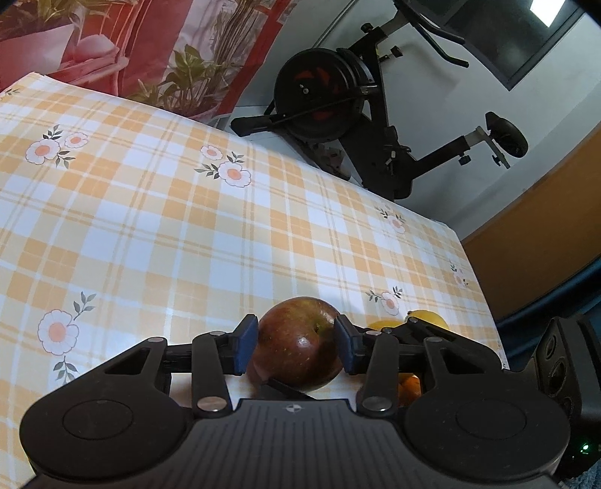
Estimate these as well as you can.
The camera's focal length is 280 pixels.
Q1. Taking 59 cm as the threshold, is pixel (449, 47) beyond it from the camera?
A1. yes

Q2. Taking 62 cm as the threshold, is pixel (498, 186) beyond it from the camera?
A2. yes

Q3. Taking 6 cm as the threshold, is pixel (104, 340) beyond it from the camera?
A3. yes

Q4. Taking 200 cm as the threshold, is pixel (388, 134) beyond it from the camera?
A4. no

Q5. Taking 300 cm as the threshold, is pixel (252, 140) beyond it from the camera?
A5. no

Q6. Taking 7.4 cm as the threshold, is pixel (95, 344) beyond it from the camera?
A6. yes

